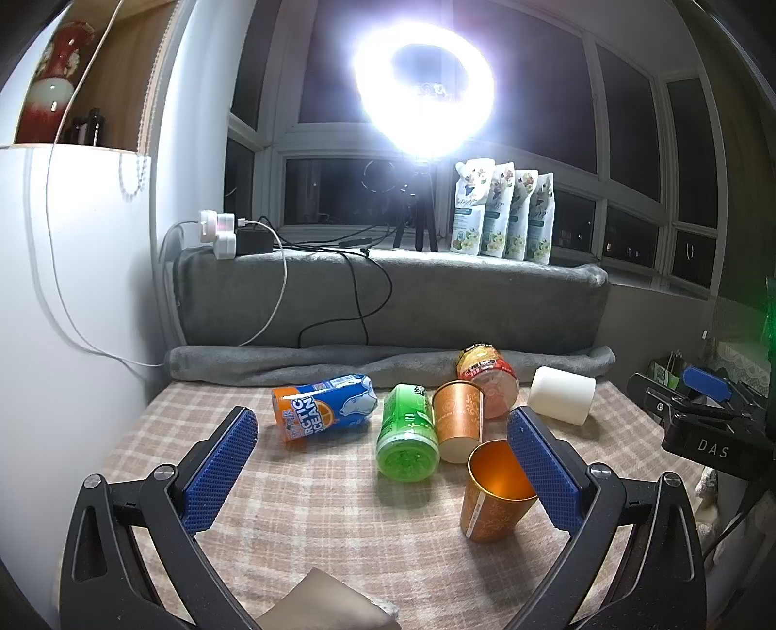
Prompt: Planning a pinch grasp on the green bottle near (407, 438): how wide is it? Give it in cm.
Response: 5.7 centimeters

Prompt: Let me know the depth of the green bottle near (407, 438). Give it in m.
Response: 0.268 meters

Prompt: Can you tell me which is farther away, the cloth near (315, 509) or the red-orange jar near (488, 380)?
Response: the red-orange jar

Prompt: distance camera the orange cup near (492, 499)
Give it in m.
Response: 0.176 meters

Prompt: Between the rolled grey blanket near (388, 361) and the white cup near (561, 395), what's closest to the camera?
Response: the white cup

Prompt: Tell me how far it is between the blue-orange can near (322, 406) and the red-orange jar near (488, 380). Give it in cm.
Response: 21.2 centimeters

